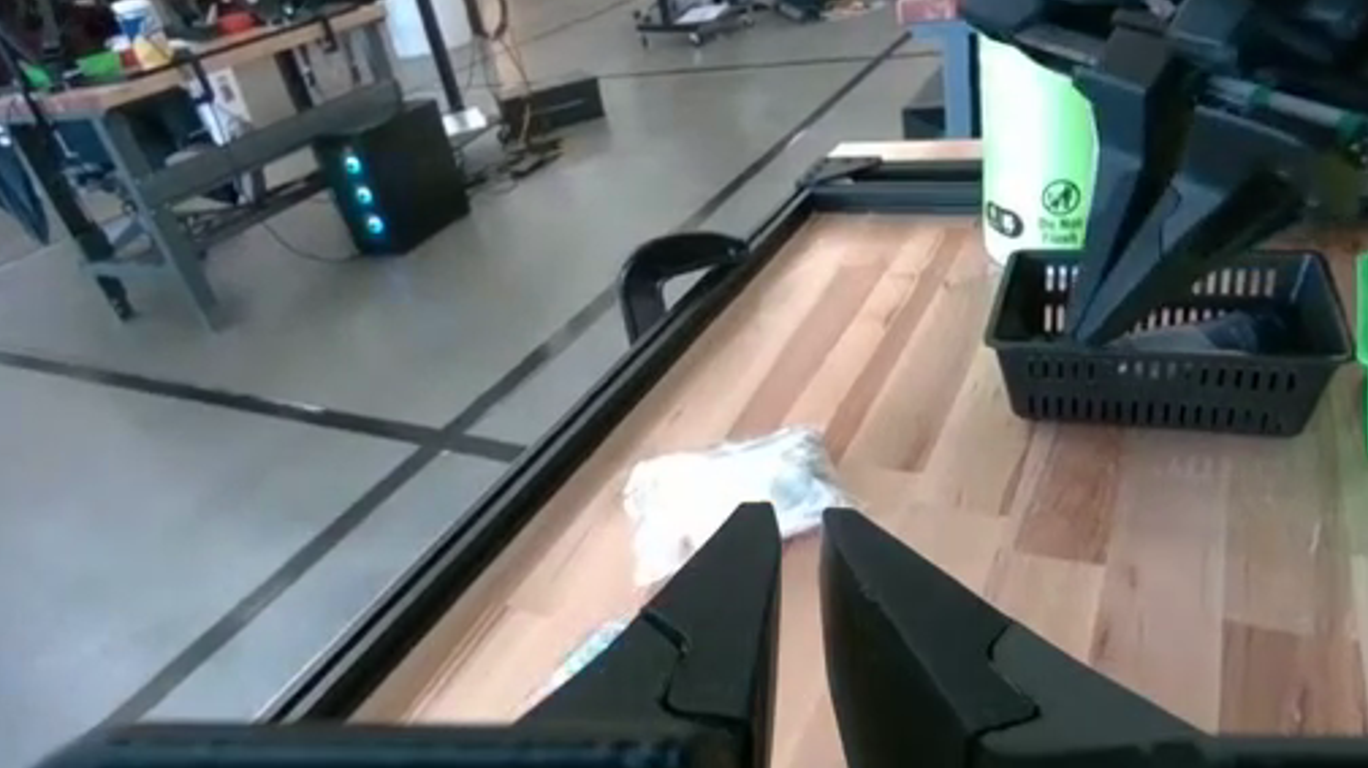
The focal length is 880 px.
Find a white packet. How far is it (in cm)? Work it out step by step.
Position in the image: (690, 487)
Endpoints: (637, 527), (829, 460)
Apparent size = sqrt((829 - 637)^2 + (527 - 460)^2) = 203 px
Real size: about 10.2 cm
Distance = focal length * real size / apparent size = 880 * 10.2 / 203 = 44.2 cm
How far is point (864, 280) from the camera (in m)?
0.63
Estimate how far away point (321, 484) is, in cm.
218.0
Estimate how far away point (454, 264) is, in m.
3.33
